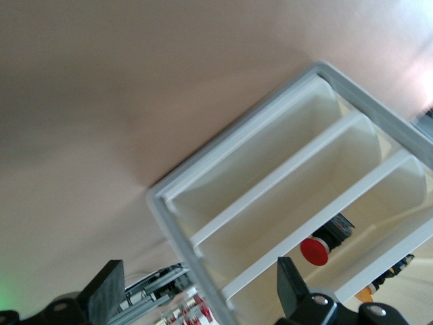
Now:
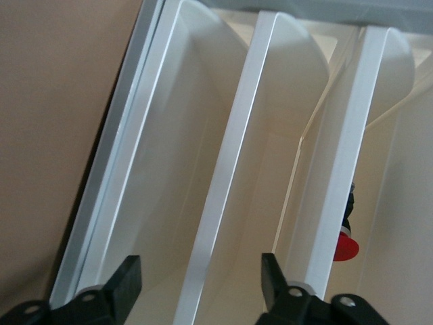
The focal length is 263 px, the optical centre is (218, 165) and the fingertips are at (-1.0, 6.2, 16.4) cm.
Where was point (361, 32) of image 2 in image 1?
[399, 149]
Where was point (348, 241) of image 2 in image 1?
[323, 252]
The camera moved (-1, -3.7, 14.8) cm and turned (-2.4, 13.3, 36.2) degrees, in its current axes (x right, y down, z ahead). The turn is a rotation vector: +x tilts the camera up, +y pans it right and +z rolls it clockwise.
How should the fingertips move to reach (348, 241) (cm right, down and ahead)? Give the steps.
Same point in image 1: (323, 252)
Lens distortion: small
Without the rotation = (323, 252) rotated by (2.4, -13.3, -36.2) degrees = (285, 180)
Disparity in x = 285 - 348 = -63 px
Pixels from centre = 285 - 218 = 67 px
Depth = (focal length · move right - pixels from centre · move ahead) / disparity = (263 · (-1) - 67 · 14.8) / (-63) = (-263 - 991.6) / (-63) = -1254.6 / (-63) = 19.9 cm
Right of the camera = (x - centre x) · depth / focal length = (348 - 218) · 19.9 / 263 = 9.8 cm
Down from the camera = (y - centre y) · depth / focal length = (241 - 165) · 19.9 / 263 = 5.8 cm
From the fingertips = (right, down, depth) - fingertips = (9.8, 5.8, 19.9) - (-1.0, 6.2, 16.4) = (10.8, -0.4, 3.5) cm
Between the fingers? no
